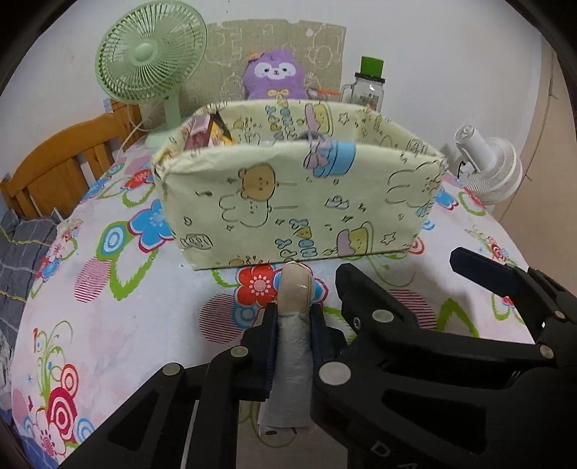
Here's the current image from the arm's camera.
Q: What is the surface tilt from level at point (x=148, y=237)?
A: approx. 0 deg
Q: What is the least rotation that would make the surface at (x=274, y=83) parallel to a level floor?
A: approx. 54 deg
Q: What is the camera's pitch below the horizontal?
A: approx. 45 deg
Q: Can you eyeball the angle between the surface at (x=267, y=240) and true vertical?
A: approx. 0 deg
